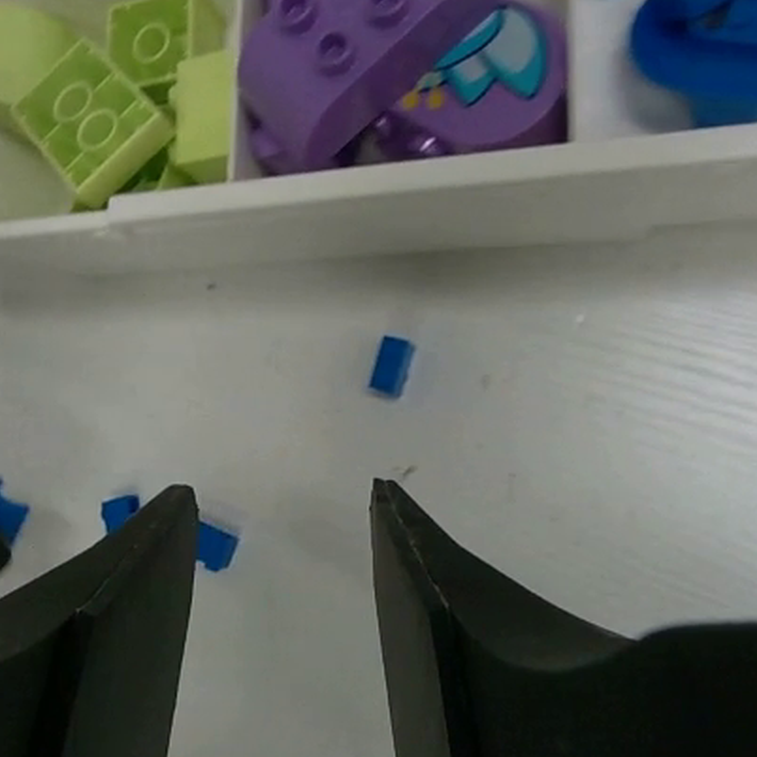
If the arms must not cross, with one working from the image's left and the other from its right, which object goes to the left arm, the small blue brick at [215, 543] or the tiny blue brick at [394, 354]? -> the small blue brick
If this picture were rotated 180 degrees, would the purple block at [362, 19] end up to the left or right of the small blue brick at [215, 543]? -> left
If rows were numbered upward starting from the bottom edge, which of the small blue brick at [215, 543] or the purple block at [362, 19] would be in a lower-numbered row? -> the small blue brick
